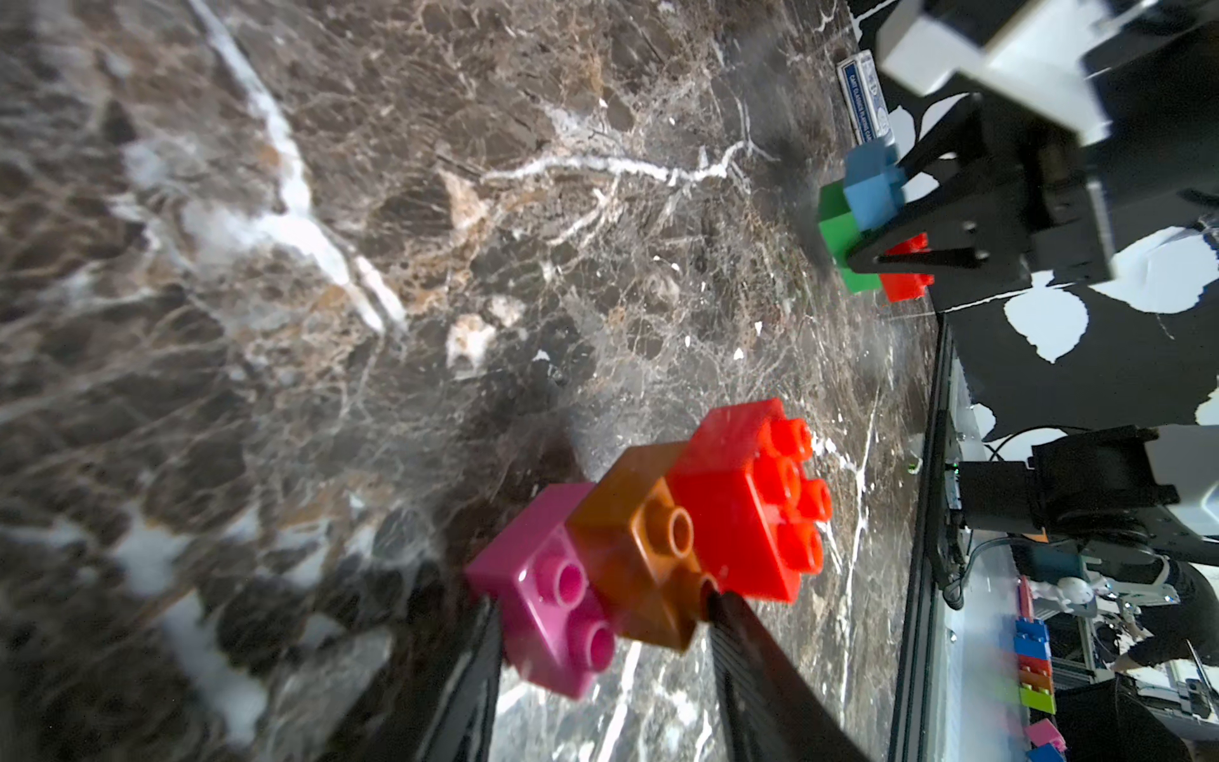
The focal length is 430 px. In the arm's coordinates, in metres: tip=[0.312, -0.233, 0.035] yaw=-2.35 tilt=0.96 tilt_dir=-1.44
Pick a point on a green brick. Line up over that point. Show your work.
Green brick: pixel (839, 223)
Going straight down, the gripper lands at: (599, 611)
Gap right in the picture ≈ 0.192 m
Gap up in the picture ≈ 0.164 m
Picture right, in the arm's axes = (cos(yaw), sin(yaw)) = (cos(-2.35), sin(-2.35)) = (-0.703, -0.711)
Picture up, in the arm's axes = (-sin(yaw), cos(yaw)) = (0.711, -0.703)
Move = gap right × picture right + gap up × picture up = 0.192 × (-0.703, -0.711) + 0.164 × (0.711, -0.703) = (-0.018, -0.252) m
Goal = tip + move = (0.312, -0.233) + (-0.018, -0.252) = (0.294, -0.485) m
Distance to move = √((-0.018)² + (-0.252)²) = 0.253 m
Lined up to begin with (within 0.02 m)? 0.253 ≥ 0.02, so no
